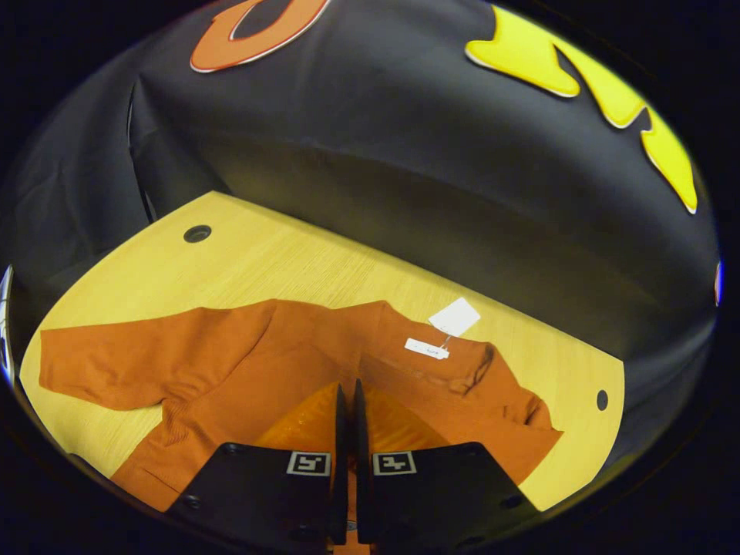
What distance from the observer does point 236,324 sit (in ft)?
0.831

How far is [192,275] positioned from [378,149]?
1.040 feet

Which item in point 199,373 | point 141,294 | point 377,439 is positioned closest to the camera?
point 377,439

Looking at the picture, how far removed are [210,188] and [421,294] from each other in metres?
0.510

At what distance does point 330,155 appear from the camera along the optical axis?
277mm

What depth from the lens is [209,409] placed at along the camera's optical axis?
0.559ft

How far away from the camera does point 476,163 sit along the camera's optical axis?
0.218 metres

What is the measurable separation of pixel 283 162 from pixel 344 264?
0.668ft

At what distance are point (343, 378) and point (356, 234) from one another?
0.262m

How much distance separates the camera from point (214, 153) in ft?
1.095

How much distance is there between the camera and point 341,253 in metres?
0.394

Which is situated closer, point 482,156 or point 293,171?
point 482,156

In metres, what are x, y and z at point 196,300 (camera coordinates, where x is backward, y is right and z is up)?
(-0.265, -0.227, -0.033)

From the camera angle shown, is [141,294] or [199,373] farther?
[141,294]

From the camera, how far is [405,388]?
0.244 m

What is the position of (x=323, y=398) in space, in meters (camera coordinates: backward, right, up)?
(-0.115, -0.024, -0.073)

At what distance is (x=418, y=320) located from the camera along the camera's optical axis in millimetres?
328

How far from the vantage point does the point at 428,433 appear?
82 mm

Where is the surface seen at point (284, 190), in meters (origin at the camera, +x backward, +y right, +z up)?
(-0.374, -0.141, 0.166)

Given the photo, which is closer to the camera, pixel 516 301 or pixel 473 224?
pixel 473 224

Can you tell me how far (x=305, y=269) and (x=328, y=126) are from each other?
0.227 m

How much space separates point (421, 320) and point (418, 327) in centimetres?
2.3

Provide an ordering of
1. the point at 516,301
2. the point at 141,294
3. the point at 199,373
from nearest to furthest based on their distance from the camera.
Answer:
the point at 199,373 < the point at 141,294 < the point at 516,301
